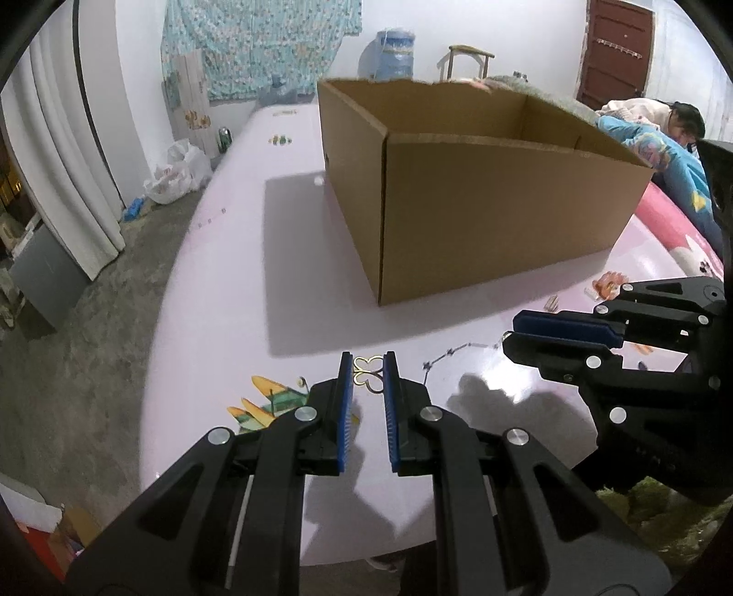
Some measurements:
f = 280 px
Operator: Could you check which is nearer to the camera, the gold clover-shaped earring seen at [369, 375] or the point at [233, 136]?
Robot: the gold clover-shaped earring seen at [369, 375]
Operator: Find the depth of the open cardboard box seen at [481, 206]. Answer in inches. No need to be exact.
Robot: 5 inches
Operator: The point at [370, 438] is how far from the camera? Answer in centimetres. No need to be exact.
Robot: 13 centimetres
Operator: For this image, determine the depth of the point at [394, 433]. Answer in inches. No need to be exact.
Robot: 3 inches
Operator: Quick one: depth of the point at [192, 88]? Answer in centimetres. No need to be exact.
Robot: 111 centimetres
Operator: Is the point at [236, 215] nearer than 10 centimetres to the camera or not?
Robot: no
